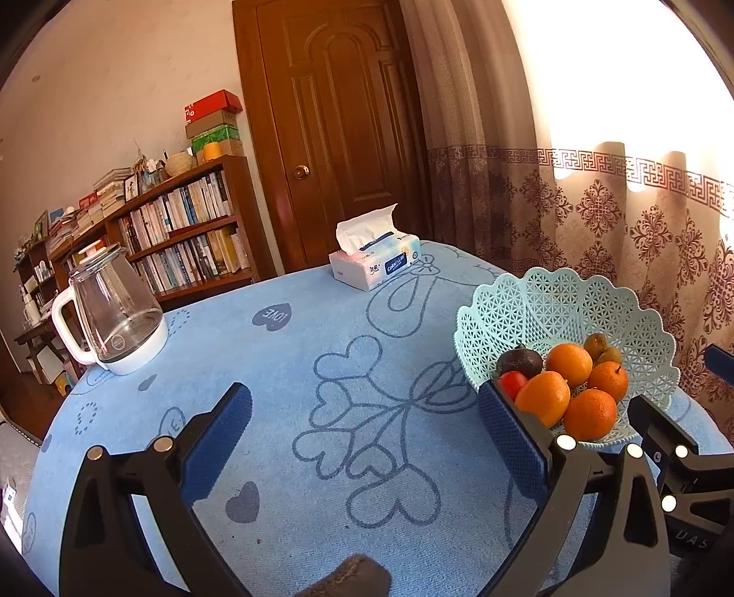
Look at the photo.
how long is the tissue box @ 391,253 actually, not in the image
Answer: 15.0 cm
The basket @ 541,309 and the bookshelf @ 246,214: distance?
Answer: 116.4 cm
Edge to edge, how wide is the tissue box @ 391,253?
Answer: 6.5 cm
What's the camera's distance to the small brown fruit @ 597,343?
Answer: 19.7 cm
